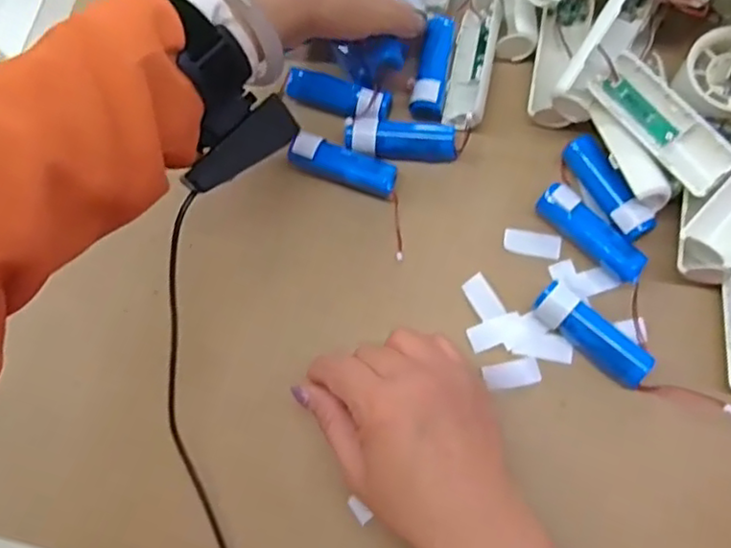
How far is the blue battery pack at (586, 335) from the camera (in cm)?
37.2
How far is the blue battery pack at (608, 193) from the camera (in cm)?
39.5
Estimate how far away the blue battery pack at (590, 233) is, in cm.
39.2
